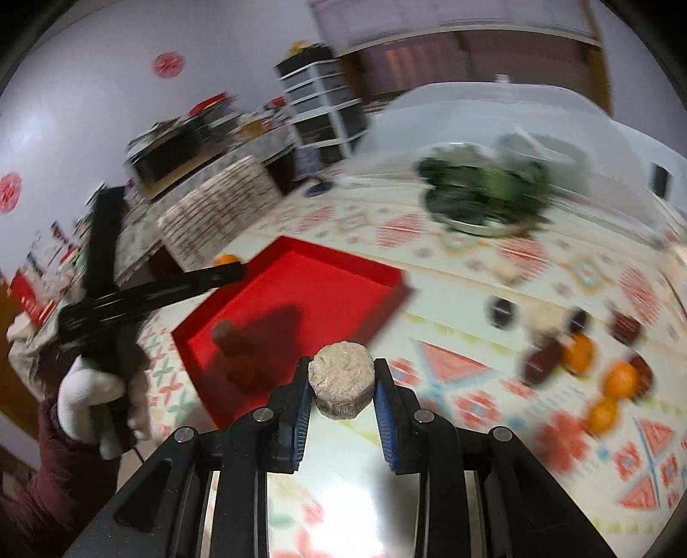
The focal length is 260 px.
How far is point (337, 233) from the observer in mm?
423

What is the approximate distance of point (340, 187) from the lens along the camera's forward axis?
570 millimetres

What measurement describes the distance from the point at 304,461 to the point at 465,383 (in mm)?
150

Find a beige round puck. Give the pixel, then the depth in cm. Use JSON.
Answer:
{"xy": [342, 378], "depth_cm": 10.2}

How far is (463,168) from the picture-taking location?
30.9 centimetres

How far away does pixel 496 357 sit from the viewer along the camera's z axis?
199mm

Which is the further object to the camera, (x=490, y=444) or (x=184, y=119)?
(x=184, y=119)

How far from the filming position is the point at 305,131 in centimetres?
140.7

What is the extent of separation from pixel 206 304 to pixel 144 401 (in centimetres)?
20.2

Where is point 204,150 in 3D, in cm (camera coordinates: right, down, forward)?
(-73.7, -80.0, 114.2)

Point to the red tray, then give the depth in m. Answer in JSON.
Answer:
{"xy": [300, 279], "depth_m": 0.358}

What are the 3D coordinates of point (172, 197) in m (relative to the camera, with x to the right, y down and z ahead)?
(-0.824, -0.488, 1.048)

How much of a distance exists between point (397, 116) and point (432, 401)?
534 mm

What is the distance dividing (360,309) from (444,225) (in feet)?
0.606

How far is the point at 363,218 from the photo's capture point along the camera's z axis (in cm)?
43.1

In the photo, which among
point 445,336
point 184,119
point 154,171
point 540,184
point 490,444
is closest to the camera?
point 490,444

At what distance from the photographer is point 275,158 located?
56.67 inches

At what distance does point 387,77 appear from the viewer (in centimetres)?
119.4

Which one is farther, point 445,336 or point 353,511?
point 445,336
